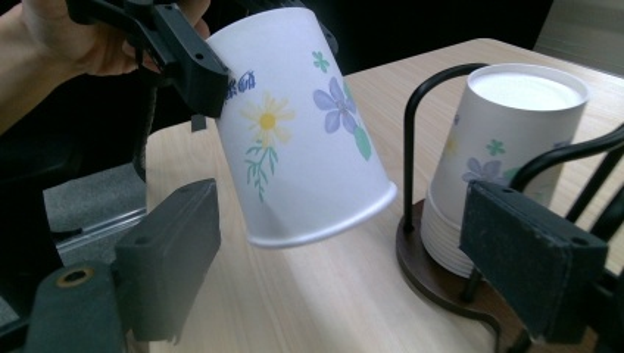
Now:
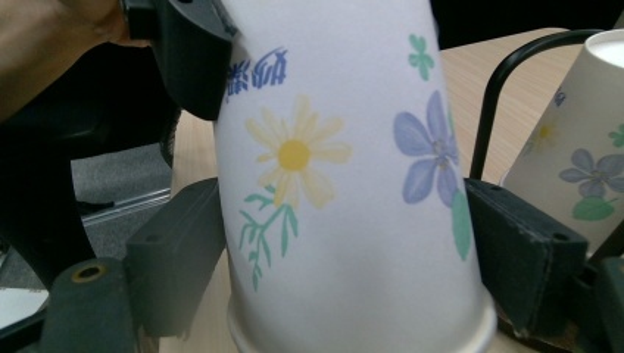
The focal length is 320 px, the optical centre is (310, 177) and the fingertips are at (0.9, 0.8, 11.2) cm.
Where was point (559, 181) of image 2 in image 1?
[463, 182]
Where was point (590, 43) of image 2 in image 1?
[471, 78]
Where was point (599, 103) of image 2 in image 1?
[478, 124]
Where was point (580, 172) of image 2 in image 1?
[474, 175]
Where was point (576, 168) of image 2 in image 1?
[471, 172]
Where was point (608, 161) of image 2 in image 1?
[489, 166]
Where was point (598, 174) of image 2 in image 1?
[485, 176]
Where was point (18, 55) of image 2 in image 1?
[1, 93]
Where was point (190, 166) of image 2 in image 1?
[162, 179]
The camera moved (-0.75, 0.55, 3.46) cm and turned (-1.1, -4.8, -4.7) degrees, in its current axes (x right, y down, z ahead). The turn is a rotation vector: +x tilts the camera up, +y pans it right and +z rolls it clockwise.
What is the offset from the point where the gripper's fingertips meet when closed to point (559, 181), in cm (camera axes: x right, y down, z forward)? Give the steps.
Match in image 1: (463, 182)
Lens distortion: small
Without the rotation = (463, 182) rotated by (1.1, 4.8, 4.7) degrees = (497, 190)
Disparity in x = 497 - 559 = -62 px
Pixels from centre = 497 - 310 = 187 px
Depth = (focal length * move right - pixels from centre * move ahead) / disparity = (320 * (-0.75) - 187 * 3.46) / (-62) = (-240 - 647.02) / (-62) = -887.02 / (-62) = 14.3 cm
Right of the camera ≈ 11.3 cm
Down from the camera ≈ 0.2 cm
From the fingertips = (right, down, depth) - fingertips = (11.3, 0.2, 14.3) - (0.9, 0.8, 11.2) = (10.4, -0.6, 3.1) cm
Between the fingers? no
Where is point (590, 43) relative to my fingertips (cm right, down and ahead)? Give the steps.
Match in image 1: (471, 78)
Lens distortion: small
Without the rotation = (471, 78) rotated by (1.1, 4.8, 4.7) degrees = (516, 82)
Disparity in x = 516 - 590 = -74 px
Pixels from centre = 516 - 310 = 206 px
Depth = (focal length * move right - pixels from centre * move ahead) / disparity = (320 * (-0.75) - 206 * 3.46) / (-74) = (-240 - 712.76) / (-74) = -952.76 / (-74) = 12.9 cm
Right of the camera = (x - centre x) * depth / focal length = (590 - 310) * 12.9 / 320 = 11.3 cm
Down from the camera = (y - centre y) * depth / focal length = (43 - 177) * 12.9 / 320 = -5.4 cm
From the fingertips = (right, down, depth) - fingertips = (11.3, -5.4, 12.9) - (0.9, 0.8, 11.2) = (10.4, -6.2, 1.7) cm
Between the fingers? no
